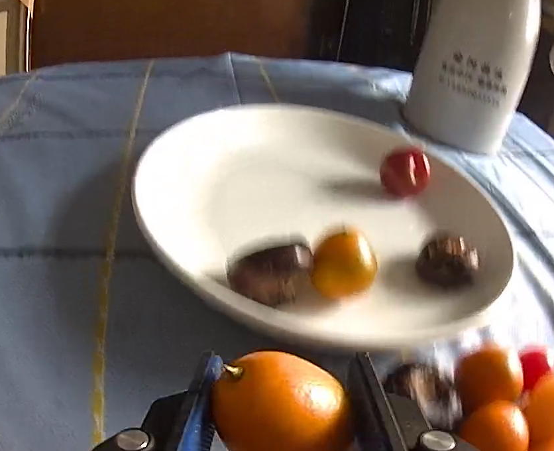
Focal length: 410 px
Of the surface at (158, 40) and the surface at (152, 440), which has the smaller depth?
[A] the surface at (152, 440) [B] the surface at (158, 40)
A

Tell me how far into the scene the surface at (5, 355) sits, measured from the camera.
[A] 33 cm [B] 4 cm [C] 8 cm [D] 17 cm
D

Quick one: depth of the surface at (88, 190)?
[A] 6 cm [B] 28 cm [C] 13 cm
B

